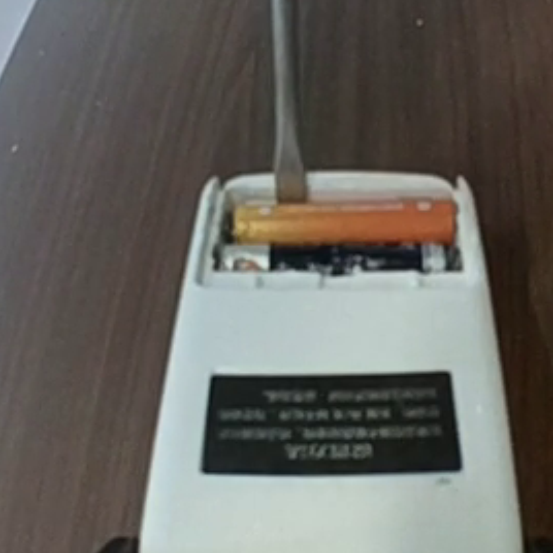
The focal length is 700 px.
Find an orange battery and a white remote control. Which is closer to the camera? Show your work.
Orange battery: at (345, 217), depth: about 13.0 cm
White remote control: at (335, 527), depth: about 8.6 cm
Comparison: 8.6 < 13.0
Answer: white remote control
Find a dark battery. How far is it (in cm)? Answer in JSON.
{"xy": [335, 258], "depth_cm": 12.5}
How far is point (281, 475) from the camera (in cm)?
9.1
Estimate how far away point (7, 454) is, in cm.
25.8
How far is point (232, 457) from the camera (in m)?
0.093
